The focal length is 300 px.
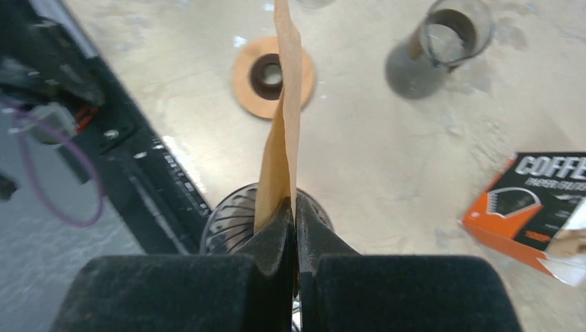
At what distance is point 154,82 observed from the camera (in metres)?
0.446

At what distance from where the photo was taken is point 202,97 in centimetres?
44.5

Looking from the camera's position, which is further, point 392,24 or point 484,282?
point 392,24

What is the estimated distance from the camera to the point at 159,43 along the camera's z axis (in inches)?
17.64

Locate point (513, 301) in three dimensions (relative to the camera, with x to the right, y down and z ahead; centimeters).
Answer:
(31.3, 19.0, 43.1)

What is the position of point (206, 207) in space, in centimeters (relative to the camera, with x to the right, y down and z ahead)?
(-13.4, 5.4, 43.8)

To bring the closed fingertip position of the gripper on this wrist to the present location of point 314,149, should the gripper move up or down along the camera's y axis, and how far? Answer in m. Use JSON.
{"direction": "up", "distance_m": 0.046}

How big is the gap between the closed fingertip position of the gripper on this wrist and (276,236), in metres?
0.058

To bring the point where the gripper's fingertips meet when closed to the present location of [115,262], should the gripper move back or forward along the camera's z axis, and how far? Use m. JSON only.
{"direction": "back", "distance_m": 0.116}

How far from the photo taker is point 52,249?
17.02 inches

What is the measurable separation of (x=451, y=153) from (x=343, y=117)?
0.167 m

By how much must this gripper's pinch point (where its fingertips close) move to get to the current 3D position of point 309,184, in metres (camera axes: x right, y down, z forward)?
(0.018, 0.004, 0.290)

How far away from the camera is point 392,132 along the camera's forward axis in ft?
1.444

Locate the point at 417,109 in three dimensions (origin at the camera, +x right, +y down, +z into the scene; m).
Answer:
(0.174, -0.090, 0.440)

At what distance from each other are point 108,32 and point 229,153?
0.262 m

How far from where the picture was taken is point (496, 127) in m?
0.439

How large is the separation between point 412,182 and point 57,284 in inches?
21.20

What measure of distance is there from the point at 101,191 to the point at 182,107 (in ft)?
0.559

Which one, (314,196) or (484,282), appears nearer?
(484,282)

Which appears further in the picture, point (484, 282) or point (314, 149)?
point (314, 149)

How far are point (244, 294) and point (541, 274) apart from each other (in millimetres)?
555

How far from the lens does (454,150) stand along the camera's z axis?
43.8cm

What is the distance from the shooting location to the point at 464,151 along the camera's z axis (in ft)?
1.437

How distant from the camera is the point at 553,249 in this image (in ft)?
0.986

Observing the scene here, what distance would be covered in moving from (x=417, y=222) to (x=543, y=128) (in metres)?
0.233
